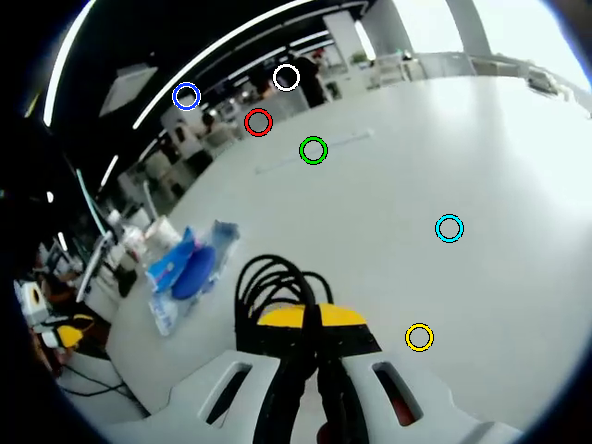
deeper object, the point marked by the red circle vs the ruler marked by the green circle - the point marked by the red circle
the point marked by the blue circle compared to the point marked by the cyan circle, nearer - the point marked by the cyan circle
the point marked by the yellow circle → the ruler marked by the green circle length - 41.9 centimeters
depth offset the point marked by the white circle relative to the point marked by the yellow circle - 215.6 centimeters
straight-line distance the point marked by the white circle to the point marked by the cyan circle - 293.0 centimeters
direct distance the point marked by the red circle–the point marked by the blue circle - 383.9 centimeters
